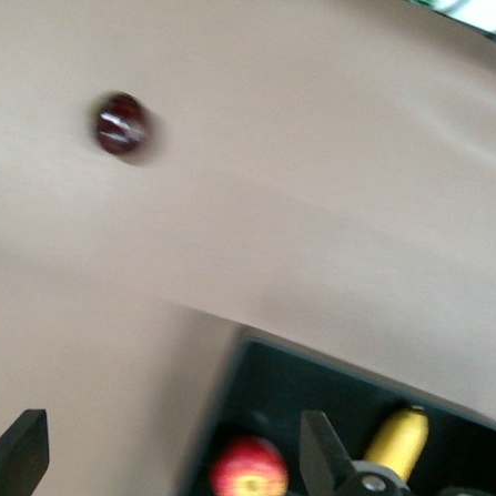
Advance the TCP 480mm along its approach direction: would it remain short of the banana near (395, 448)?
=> nope
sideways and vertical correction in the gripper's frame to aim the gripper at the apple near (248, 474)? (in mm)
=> Shift 57mm right and 165mm down.
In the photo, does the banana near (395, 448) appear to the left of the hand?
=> nope
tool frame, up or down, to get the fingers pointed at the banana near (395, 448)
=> Move down.
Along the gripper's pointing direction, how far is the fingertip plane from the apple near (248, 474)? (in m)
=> The apple near (248, 474) is 0.253m ahead.
